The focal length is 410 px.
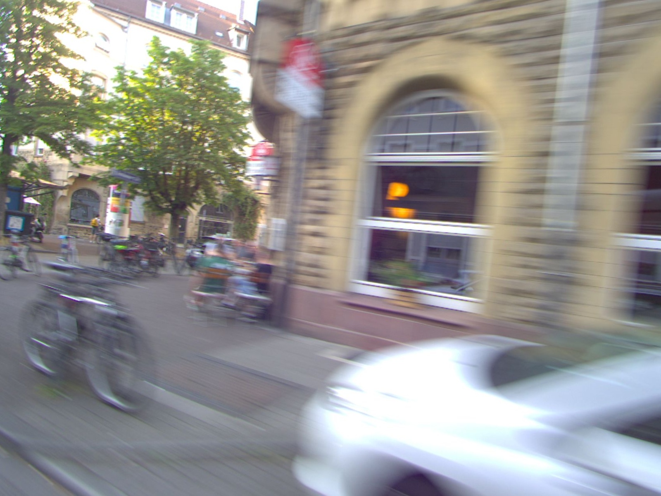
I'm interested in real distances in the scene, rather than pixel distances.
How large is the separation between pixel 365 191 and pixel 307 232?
107cm

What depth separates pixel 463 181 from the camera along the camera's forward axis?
425 inches

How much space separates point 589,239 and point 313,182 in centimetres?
368

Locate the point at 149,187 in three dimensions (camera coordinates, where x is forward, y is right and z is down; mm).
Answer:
(20212, -9048, -2925)

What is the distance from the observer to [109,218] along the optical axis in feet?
81.0

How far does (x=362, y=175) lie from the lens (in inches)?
242

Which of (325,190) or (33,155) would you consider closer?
(325,190)

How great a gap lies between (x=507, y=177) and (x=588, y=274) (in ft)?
4.54

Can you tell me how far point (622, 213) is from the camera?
14.8ft

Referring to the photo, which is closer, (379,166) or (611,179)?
(611,179)

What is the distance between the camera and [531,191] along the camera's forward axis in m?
4.91

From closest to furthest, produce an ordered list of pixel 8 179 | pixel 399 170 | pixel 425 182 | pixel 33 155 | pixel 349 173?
pixel 349 173 < pixel 399 170 < pixel 425 182 < pixel 8 179 < pixel 33 155

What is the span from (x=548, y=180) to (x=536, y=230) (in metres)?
0.57

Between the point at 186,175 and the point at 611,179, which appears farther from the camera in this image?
the point at 186,175

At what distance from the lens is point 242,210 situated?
32604mm

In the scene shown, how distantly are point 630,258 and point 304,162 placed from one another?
463cm

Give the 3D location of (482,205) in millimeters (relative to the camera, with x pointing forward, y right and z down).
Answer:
(5860, 2147, -581)

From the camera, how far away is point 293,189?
6761 millimetres

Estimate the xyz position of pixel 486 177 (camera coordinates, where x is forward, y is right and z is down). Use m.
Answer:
(5.84, 2.18, -0.96)

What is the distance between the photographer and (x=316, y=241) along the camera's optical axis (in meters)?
6.27

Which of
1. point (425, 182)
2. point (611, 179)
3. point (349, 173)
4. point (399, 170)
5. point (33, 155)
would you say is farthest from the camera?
point (33, 155)

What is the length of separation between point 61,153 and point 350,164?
15939 millimetres

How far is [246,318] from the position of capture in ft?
21.8
